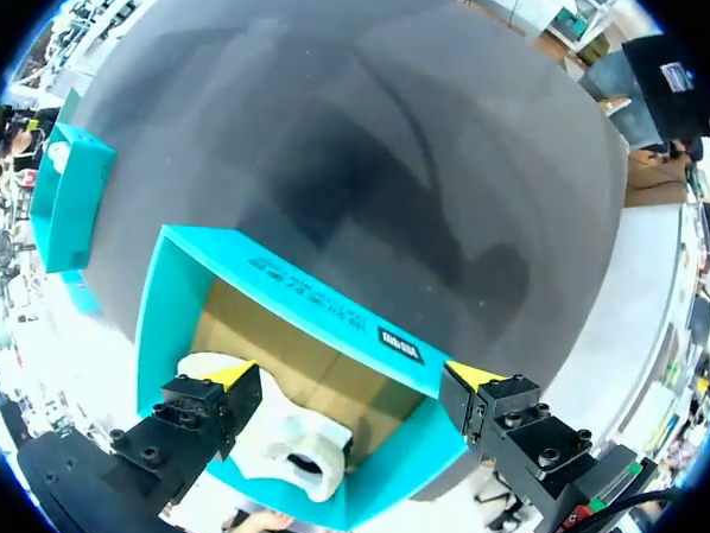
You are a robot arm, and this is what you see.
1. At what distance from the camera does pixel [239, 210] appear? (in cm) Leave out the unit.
32
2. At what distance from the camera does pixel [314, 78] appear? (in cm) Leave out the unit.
30
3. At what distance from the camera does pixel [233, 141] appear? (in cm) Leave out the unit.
31
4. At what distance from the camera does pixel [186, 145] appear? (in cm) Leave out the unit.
32
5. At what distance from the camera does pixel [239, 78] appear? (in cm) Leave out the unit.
30
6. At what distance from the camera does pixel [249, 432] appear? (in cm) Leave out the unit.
26
